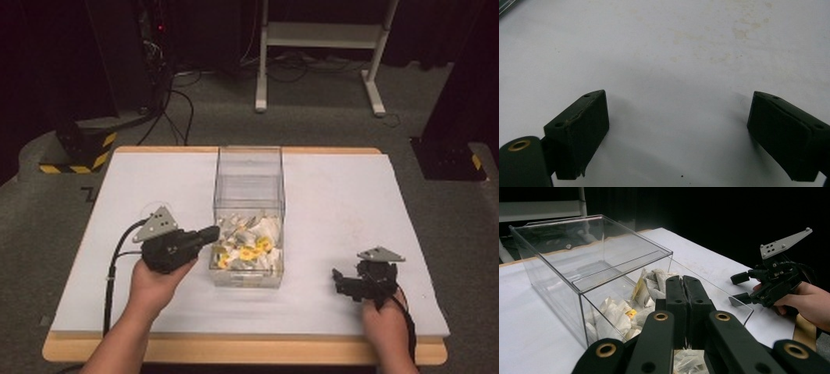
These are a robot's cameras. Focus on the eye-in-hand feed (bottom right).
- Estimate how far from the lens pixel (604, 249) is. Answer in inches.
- approx. 14.8 in
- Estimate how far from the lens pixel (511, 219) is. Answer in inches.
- approx. 49.7 in
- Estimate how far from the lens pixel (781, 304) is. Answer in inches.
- approx. 13.2 in
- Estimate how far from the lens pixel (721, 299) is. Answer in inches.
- approx. 9.4 in
